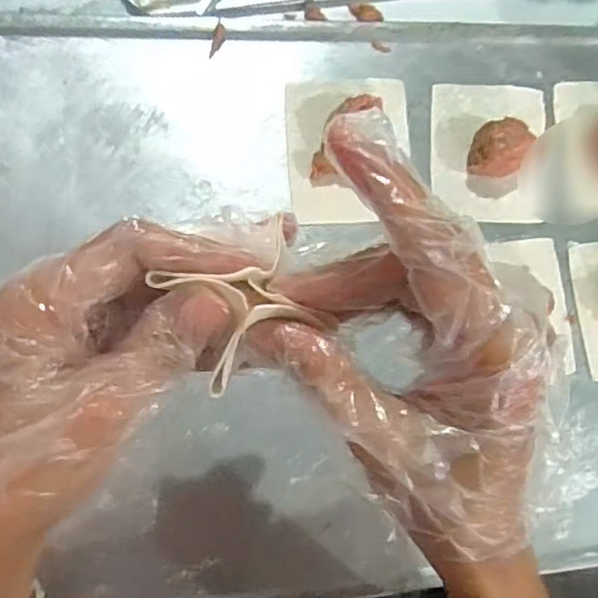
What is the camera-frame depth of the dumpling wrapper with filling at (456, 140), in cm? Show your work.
Edge pixels: (487, 85), (487, 223)
Physical span parallel to the image plane: about 8.2 cm
Span in the image = 223 - 85 = 138 px
Focal length: about 620 px
Distance from the camera = focal length * physical span / span in the image = 620 * 8.2 / 138 = 36.8 cm
